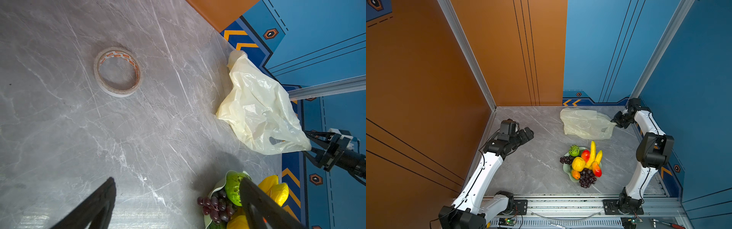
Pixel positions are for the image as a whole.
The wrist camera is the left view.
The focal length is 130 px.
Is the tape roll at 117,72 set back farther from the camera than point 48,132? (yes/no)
Yes

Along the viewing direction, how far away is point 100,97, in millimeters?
About 261 millimeters.

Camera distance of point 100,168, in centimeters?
24.8 centimeters, roughly.

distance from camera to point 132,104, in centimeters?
Its depth is about 29.3 centimeters.

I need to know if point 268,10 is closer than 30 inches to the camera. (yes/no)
Yes

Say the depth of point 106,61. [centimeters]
Somewhere near 27.2 centimeters.

